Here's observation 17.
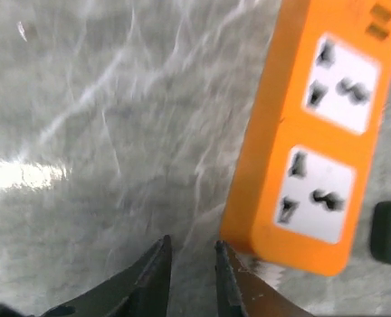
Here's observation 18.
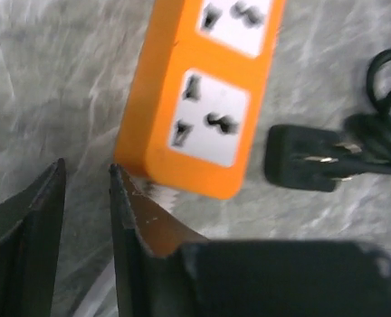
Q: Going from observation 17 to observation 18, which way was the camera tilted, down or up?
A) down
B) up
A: A) down
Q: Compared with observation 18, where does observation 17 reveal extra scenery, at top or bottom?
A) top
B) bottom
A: A) top
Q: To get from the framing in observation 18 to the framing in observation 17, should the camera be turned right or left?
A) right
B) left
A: B) left
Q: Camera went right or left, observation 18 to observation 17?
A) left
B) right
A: A) left
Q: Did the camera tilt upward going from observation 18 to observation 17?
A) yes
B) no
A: A) yes
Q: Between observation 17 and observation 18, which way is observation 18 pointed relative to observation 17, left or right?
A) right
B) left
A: A) right
